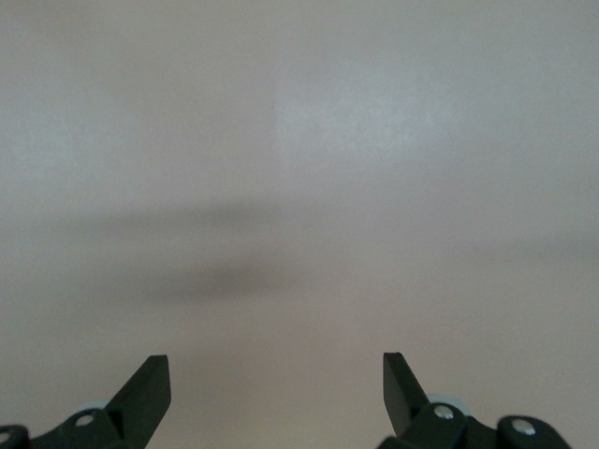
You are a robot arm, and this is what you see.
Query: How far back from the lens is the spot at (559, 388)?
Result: 544 mm
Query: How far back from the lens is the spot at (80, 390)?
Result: 537 mm
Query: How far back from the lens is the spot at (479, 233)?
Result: 502 mm
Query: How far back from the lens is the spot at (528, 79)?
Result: 465 mm
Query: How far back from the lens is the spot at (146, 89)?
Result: 467 mm
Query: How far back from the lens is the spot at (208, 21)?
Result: 453 mm
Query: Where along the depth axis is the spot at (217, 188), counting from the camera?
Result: 490 mm
